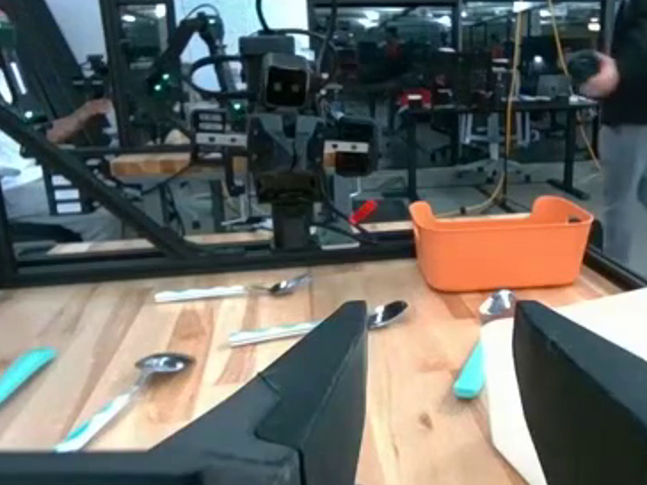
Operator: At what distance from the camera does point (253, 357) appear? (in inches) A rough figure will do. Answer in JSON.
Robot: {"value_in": 21}
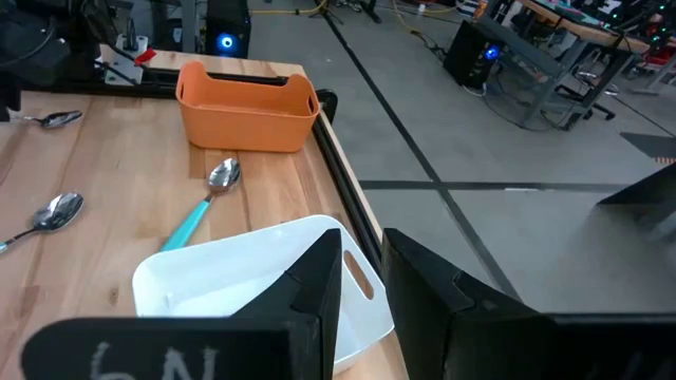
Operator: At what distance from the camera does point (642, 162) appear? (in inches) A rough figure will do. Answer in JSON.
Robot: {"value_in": 117}
